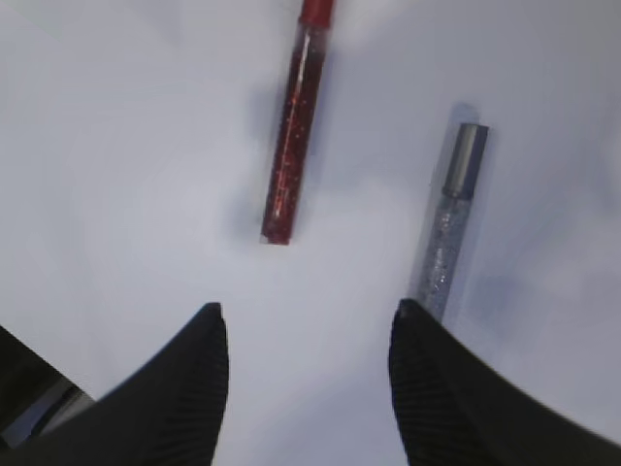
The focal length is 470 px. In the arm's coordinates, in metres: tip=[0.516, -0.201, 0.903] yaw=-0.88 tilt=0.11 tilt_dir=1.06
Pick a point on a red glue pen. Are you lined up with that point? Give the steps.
Red glue pen: pixel (311, 41)
Where the gripper would land: (312, 193)
Error right in the picture ≈ -0.001 m
Error up in the picture ≈ 0.068 m
Picture right, in the arm's axes = (cos(yaw), sin(yaw)) = (cos(-0.88), sin(-0.88)) = (0.637, -0.771)
Picture up, in the arm's axes = (-sin(yaw), cos(yaw)) = (0.771, 0.637)
Move = error right · picture right + error up · picture up = -0.001 · (0.637, -0.771) + 0.068 · (0.771, 0.637) = (0.052, 0.044) m
Target = tip + move = (0.516, -0.201) + (0.052, 0.044) = (0.568, -0.157) m
Distance to move = √(0.052² + 0.044²) = 0.068 m
Lined up (within 0.02 m)? 0.068 ≥ 0.02, so no
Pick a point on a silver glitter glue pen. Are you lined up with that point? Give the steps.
Silver glitter glue pen: pixel (451, 211)
Where the gripper would land: (312, 193)
Error right in the picture ≈ 0.063 m
Error up in the picture ≈ -0.003 m
Picture right, in the arm's axes = (cos(yaw), sin(yaw)) = (cos(-0.88), sin(-0.88)) = (0.637, -0.771)
Picture up, in the arm's axes = (-sin(yaw), cos(yaw)) = (0.771, 0.637)
Move = error right · picture right + error up · picture up = 0.063 · (0.637, -0.771) + (-0.003) · (0.771, 0.637) = (0.038, -0.050) m
Target = tip + move = (0.516, -0.201) + (0.038, -0.050) = (0.554, -0.251) m
Distance to move = √(0.038² + (-0.050)²) = 0.063 m
Lined up (within 0.02 m)? 0.063 ≥ 0.02, so no
